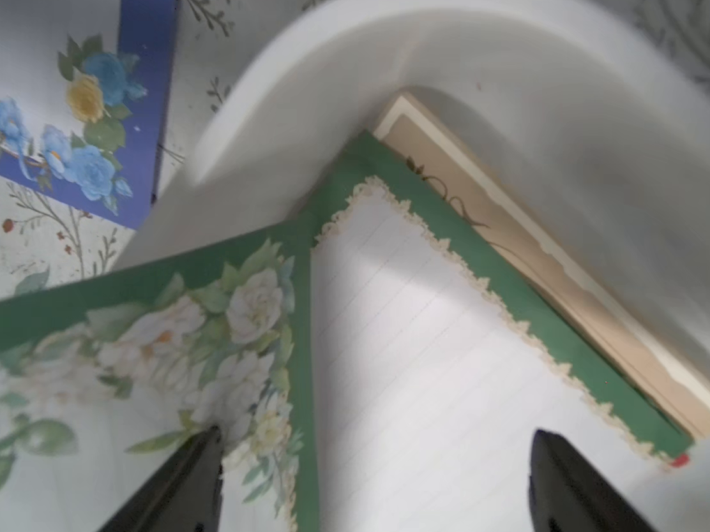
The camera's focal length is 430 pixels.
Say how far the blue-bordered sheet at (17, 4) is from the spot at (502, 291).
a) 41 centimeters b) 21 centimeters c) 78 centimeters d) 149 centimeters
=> b) 21 centimeters
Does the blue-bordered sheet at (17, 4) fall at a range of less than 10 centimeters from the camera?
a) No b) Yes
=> a) No
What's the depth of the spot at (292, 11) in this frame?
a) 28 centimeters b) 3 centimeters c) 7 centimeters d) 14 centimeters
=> d) 14 centimeters
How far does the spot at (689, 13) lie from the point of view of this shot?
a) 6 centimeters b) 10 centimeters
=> b) 10 centimeters
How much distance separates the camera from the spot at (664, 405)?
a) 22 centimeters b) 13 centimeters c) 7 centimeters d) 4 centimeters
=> b) 13 centimeters
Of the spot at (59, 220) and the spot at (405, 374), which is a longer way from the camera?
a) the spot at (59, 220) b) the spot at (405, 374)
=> a) the spot at (59, 220)
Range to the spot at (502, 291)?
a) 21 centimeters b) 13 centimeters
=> b) 13 centimeters
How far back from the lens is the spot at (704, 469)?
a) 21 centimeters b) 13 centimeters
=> b) 13 centimeters
